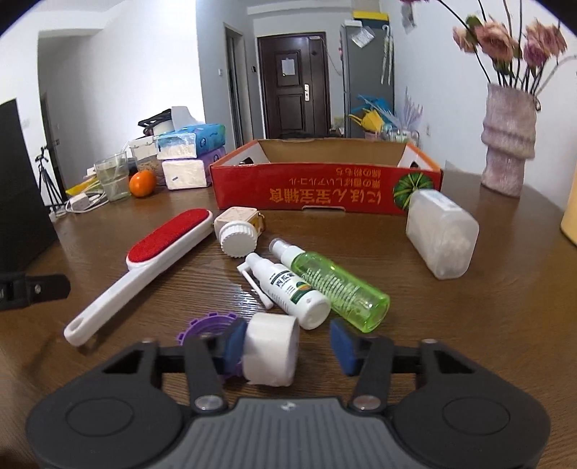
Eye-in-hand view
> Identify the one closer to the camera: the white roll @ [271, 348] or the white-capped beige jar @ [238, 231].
The white roll.
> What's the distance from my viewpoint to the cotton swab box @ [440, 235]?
Approx. 0.219m.
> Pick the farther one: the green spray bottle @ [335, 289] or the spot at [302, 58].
The spot at [302, 58].
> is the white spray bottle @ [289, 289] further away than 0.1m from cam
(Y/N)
Y.
